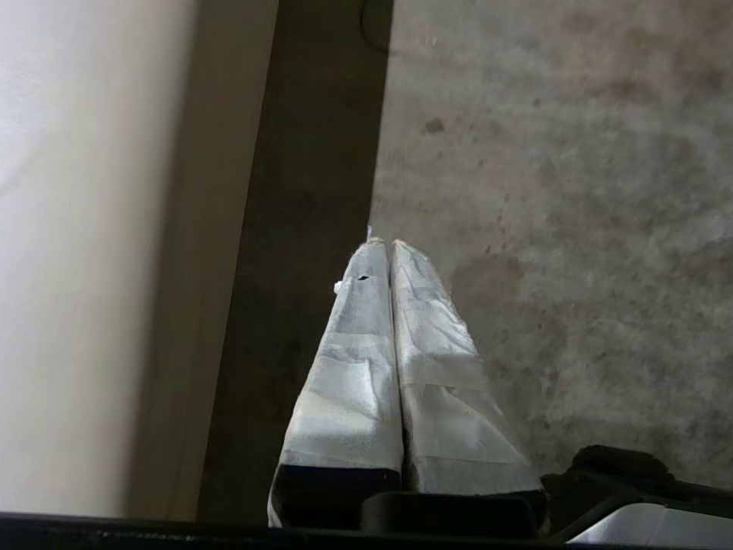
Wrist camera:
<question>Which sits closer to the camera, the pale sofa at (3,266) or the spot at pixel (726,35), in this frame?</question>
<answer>The pale sofa at (3,266).</answer>
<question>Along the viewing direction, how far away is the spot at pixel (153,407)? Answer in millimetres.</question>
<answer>204 mm.</answer>
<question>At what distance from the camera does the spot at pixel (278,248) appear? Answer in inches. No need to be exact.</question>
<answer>24 in.</answer>
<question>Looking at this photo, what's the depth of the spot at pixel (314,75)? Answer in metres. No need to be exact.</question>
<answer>0.64 m.</answer>
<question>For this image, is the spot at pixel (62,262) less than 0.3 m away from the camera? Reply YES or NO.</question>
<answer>YES.</answer>
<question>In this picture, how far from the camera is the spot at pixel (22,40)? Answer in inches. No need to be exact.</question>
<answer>7 in.</answer>
